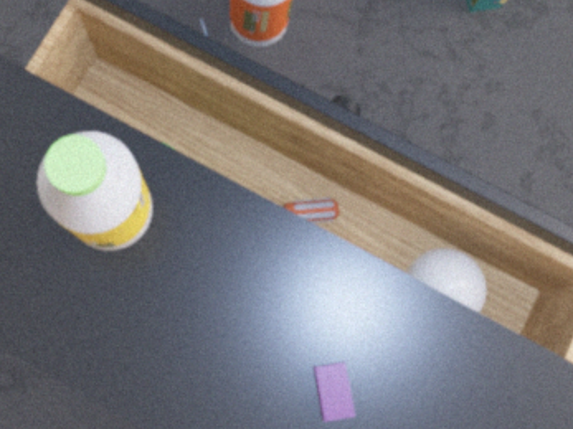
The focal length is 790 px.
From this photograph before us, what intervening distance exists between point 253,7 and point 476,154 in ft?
0.991

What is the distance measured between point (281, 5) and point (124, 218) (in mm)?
417

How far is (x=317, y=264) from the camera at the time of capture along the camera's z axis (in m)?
0.545

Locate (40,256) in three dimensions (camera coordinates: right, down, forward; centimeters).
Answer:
(-16.8, 2.9, 52.9)

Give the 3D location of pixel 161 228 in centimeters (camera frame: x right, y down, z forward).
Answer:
(-8.6, 1.0, 53.9)

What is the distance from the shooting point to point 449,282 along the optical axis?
63.3 centimetres

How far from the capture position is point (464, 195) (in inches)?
23.31

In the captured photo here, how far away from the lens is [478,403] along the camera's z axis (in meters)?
0.539

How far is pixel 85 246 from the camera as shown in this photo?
0.532 metres

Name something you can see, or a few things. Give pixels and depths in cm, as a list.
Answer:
- block (334, 391): 52.0 cm
- bottle (94, 190): 41.0 cm

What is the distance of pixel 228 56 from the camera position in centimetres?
57.7

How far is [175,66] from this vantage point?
617 mm

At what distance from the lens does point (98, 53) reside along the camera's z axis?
2.278 feet
